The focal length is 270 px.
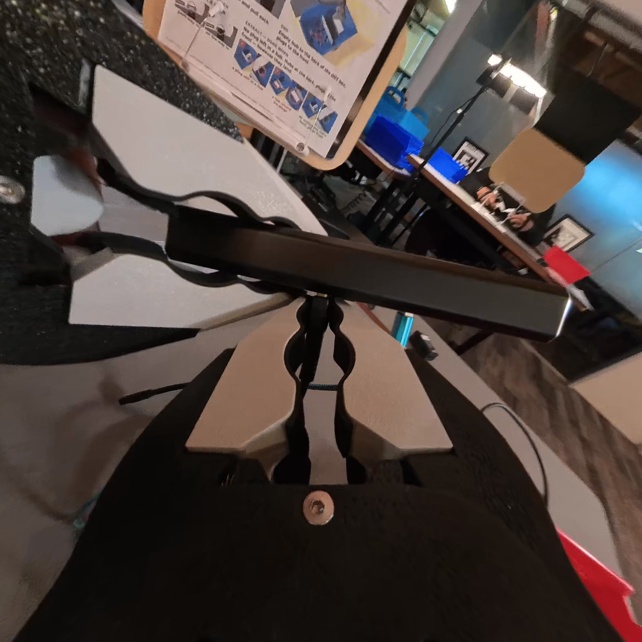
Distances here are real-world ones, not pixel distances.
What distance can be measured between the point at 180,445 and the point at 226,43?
1.803 feet

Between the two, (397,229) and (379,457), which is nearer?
(379,457)

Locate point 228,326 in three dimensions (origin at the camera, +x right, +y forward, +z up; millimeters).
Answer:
(-121, 354, -7)

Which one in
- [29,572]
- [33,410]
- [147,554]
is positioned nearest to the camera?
[147,554]

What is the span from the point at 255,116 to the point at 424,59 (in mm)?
4010

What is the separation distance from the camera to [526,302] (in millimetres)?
105

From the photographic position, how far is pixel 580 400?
10.431 ft

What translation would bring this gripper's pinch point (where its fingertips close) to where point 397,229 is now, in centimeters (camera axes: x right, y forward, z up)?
(98.2, 332.2, 116.3)

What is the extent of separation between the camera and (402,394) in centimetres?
7.8

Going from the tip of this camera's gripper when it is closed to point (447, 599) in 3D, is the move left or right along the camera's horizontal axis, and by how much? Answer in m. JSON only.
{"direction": "right", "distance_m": 0.019}

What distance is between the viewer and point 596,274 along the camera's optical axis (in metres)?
2.889

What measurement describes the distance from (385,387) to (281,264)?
66 millimetres

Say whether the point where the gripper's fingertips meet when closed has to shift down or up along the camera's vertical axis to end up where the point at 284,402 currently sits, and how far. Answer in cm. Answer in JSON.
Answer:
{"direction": "down", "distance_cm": 3.6}

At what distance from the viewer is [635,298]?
2781 mm

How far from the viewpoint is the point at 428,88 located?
3198 millimetres

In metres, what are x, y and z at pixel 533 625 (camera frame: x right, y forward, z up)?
(0.030, 0.038, -0.043)

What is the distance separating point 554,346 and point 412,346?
3.866m

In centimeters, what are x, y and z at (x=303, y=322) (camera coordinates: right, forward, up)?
(-0.8, 11.8, -0.1)

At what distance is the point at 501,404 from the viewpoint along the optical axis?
0.596 metres

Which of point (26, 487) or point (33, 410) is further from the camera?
point (33, 410)

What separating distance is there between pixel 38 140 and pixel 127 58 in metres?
0.030

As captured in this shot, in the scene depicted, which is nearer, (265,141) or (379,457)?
(379,457)

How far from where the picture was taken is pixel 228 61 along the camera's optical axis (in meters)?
0.398

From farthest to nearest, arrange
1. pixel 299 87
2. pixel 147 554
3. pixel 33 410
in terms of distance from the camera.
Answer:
pixel 299 87, pixel 33 410, pixel 147 554

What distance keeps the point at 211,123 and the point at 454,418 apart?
0.114m

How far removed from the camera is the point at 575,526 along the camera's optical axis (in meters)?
0.469

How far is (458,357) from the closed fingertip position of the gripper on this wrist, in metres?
0.588
